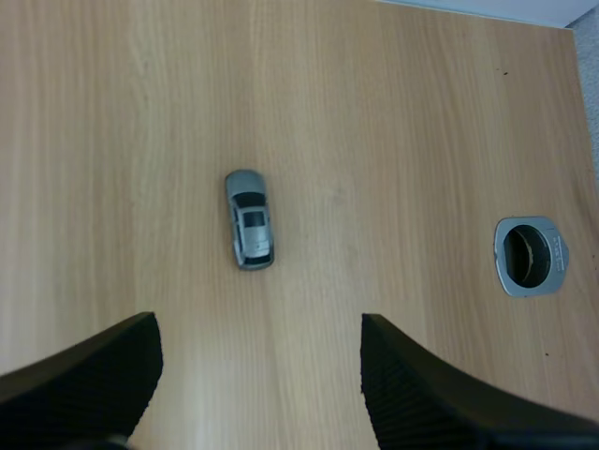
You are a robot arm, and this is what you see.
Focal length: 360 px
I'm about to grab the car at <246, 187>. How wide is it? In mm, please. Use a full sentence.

The real width of the car at <246, 187> is roughly 24 mm.

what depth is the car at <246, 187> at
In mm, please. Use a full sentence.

The car at <246, 187> sits 239 mm from the camera.

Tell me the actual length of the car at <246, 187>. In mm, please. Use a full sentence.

Measured along its longest side, the car at <246, 187> is about 67 mm.

